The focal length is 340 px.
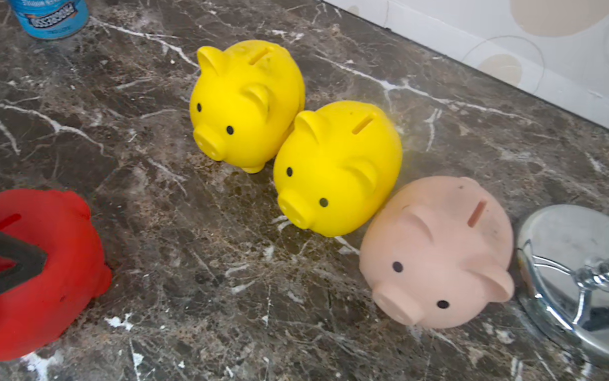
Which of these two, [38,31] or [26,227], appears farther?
[38,31]

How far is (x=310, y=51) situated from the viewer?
1.546 ft

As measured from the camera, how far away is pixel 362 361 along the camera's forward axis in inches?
11.43

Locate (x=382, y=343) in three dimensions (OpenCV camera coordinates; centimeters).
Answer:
(6.6, 12.6, 30.1)

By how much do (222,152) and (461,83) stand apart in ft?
1.157

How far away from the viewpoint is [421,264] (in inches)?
9.70

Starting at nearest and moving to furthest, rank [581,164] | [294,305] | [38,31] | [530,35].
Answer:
[294,305]
[38,31]
[581,164]
[530,35]

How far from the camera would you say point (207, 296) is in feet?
0.941

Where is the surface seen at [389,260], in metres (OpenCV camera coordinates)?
(0.060, 0.049, 0.257)

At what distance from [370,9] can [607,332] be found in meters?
0.462

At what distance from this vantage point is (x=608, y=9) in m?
0.457

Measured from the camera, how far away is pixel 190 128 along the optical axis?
0.371 m

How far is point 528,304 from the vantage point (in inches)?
13.59

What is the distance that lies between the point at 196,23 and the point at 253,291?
1.168 feet

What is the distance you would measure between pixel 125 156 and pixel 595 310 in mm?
466

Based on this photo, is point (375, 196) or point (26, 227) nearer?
point (26, 227)

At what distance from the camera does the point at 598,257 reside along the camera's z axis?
0.366m

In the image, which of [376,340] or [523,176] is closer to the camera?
[376,340]

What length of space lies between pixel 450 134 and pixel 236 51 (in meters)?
0.277

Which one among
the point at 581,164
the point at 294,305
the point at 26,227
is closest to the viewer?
the point at 26,227

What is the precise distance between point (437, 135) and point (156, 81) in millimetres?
344

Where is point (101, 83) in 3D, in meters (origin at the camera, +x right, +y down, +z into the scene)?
(-0.244, -0.120, 0.377)

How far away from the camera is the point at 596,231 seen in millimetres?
383
